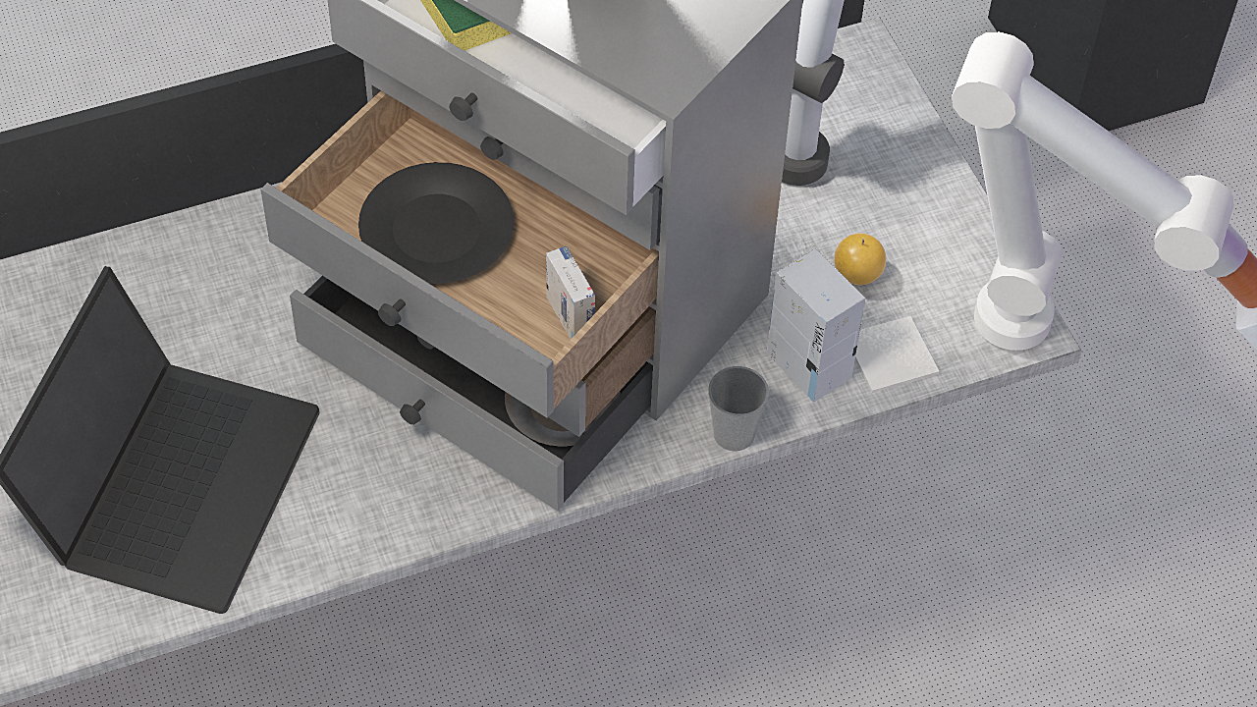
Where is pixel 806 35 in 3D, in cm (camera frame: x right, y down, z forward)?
(22.2, -39.5, 294.7)

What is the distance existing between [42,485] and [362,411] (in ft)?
1.335

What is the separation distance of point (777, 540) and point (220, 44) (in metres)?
1.478

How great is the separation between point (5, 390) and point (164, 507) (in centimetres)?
27.8

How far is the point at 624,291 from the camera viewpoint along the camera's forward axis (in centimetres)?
264.2

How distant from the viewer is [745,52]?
99.66 inches

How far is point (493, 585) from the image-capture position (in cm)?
381.6

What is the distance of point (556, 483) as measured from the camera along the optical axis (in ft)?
9.111

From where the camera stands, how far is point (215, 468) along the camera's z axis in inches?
112.09

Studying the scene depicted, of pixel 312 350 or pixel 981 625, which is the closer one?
pixel 312 350

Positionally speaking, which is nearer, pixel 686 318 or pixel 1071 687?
pixel 686 318

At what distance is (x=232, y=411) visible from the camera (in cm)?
289.6

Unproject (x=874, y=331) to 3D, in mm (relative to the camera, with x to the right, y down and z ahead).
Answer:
(311, -28, 2996)

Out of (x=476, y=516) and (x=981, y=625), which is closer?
(x=476, y=516)

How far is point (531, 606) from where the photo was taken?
3.795m

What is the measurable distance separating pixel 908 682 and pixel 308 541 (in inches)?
50.01

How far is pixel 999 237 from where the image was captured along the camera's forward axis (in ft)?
9.395
